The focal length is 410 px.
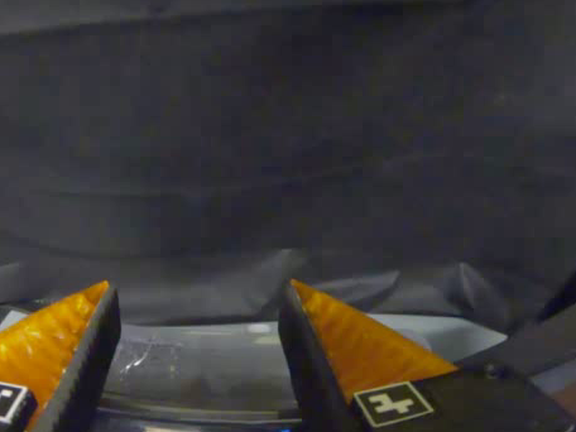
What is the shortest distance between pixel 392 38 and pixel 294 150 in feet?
0.687

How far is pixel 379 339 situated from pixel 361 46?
1.126ft

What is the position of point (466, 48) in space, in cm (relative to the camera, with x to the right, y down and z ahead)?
(21.6, -20.2, 39.9)

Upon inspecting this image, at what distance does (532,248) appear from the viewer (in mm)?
844

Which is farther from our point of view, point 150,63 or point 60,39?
point 150,63

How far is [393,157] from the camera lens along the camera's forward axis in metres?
0.573

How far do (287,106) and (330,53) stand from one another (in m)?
0.088

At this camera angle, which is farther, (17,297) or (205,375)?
(17,297)

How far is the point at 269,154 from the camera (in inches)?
20.22

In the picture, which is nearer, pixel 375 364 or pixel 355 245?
pixel 375 364

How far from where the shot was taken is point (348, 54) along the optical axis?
0.376 meters

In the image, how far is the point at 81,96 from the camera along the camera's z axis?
0.363 metres

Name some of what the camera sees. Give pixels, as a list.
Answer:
- washing machine (201,417)

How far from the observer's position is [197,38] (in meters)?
0.324

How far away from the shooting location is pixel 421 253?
942mm

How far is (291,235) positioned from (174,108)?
16.68 inches

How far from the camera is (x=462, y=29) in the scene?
1.220 feet

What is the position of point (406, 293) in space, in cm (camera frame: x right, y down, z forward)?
(32.3, 25.2, 105.9)
